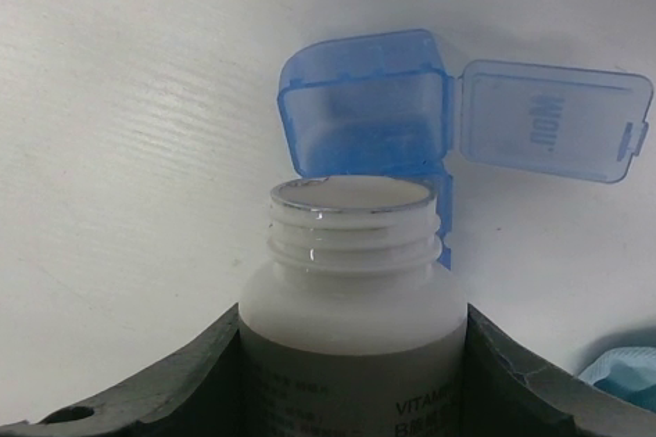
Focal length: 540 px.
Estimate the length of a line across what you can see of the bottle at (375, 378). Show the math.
Actual size ~ 4.5 cm
Opposite edges: (243, 378), (458, 378)
Size in the image = 458 - 243 = 215 px
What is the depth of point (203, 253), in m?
0.187
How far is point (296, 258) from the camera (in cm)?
10.1
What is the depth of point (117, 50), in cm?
13.2
